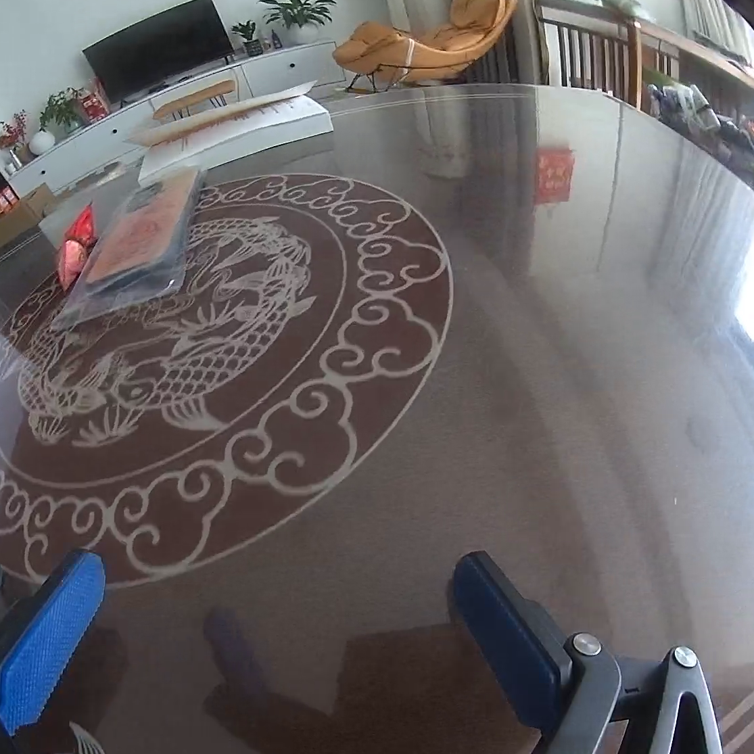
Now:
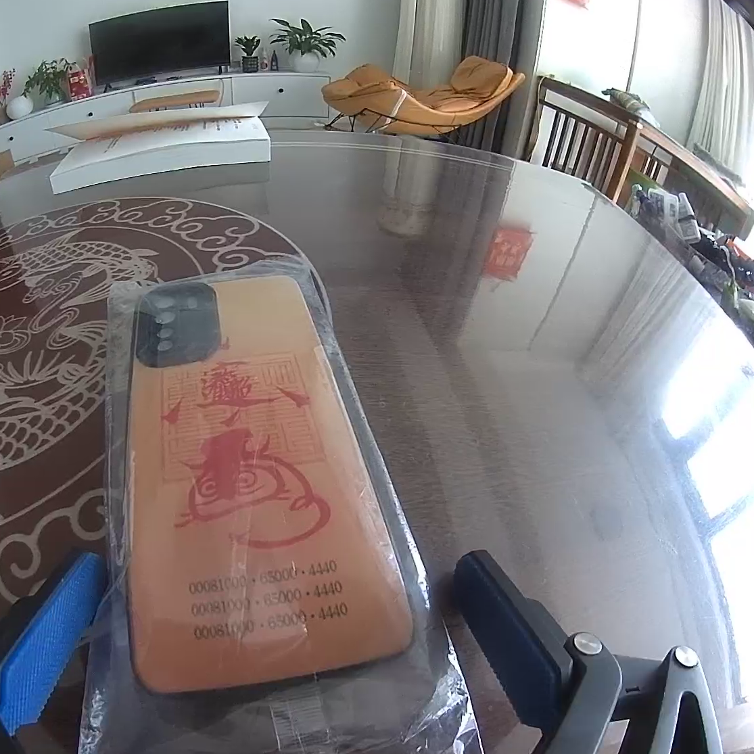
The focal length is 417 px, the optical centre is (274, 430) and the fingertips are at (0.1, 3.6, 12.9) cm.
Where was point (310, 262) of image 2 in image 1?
[408, 203]
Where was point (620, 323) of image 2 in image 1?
[676, 229]
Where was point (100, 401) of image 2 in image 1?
[284, 324]
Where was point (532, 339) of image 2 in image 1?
[598, 259]
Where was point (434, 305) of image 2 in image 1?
[498, 243]
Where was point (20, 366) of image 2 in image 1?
[195, 318]
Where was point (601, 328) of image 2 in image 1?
[660, 238]
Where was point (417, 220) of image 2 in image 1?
[460, 162]
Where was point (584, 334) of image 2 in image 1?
[646, 246]
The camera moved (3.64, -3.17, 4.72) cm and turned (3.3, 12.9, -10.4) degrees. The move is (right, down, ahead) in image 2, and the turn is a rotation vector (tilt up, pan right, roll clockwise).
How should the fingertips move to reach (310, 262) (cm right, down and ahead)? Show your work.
In image 1: (408, 203)
Lens distortion: too large to triangulate
Estimated depth ≈ 21.2 cm
Right of the camera ≈ 1.9 cm
Down from the camera ≈ -9.1 cm
From the fingertips = (right, down, depth) − fingertips = (1.9, -9.1, 21.2) − (0.1, 3.6, 12.9) = (1.8, -12.7, 8.3) cm
Between the fingers? no
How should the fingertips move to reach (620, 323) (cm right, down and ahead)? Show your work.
In image 1: (676, 229)
Lens distortion: too large to triangulate
Estimated depth ≈ 19.8 cm
Right of the camera ≈ 23.0 cm
Down from the camera ≈ -7.1 cm
From the fingertips = (right, down, depth) − fingertips = (23.0, -7.1, 19.8) − (0.1, 3.6, 12.9) = (22.9, -10.7, 6.9) cm
Between the fingers? no
